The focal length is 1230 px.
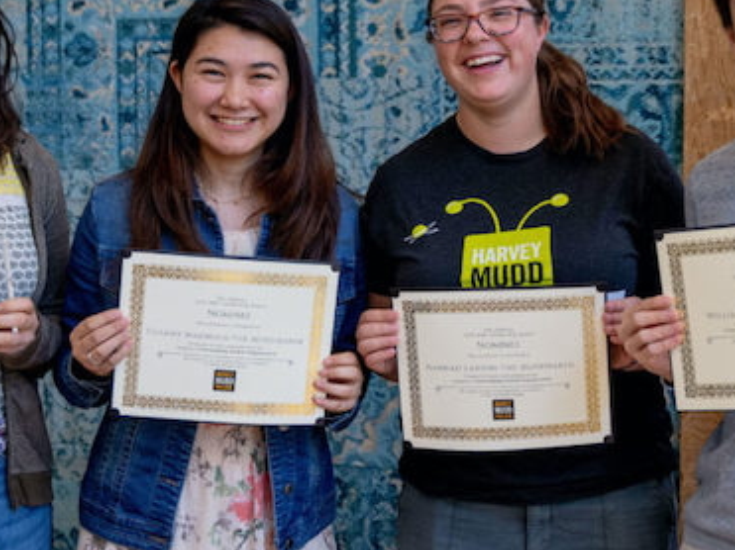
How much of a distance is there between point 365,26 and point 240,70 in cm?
104

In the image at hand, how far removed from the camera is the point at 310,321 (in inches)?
75.7

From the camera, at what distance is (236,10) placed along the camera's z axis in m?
1.93

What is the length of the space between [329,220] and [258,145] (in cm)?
17

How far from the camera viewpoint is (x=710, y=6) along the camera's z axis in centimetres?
268

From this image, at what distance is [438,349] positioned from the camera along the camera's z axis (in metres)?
1.89

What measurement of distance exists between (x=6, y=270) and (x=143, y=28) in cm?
129

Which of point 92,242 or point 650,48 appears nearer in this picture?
point 92,242

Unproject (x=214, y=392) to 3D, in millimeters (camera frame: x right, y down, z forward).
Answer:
(-233, 180, 1899)

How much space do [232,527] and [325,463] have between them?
7.7 inches

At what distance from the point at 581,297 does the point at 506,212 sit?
0.18m

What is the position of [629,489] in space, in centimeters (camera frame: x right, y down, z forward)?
(41, 34, 192)

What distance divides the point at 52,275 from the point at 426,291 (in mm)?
653

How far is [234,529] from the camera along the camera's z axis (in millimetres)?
1942

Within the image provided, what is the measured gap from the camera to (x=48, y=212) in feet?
6.72

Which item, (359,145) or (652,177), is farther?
(359,145)

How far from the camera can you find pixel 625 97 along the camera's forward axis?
2777 mm

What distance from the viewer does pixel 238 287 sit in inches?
74.9

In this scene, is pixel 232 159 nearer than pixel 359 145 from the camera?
Yes

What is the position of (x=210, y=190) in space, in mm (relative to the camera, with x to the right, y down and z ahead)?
(-256, -138, 2030)

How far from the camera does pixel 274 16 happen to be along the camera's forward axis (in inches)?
77.0
